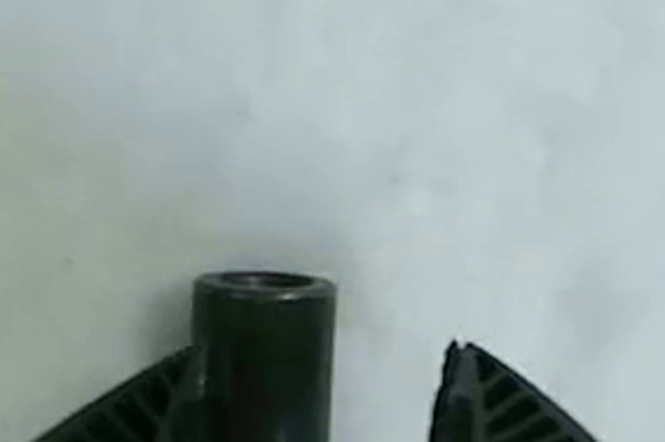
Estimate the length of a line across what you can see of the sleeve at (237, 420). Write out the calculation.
Physical size ≈ 1.6 cm
Edges: (187, 419), (328, 424)
Size in the image = sqrt((328 - 187)^2 + (424 - 419)^2) = 141 px
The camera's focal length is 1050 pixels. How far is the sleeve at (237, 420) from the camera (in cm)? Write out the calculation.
Distance = focal length * physical size / size in the image = 1050 * 1.6 / 141 = 11.9 cm
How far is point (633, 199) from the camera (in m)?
0.14
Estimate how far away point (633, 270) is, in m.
0.14
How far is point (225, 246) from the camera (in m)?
0.14
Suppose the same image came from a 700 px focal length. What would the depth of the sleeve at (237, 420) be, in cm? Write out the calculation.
Distance = focal length * physical size / size in the image = 700 * 1.6 / 141 = 7.9 cm
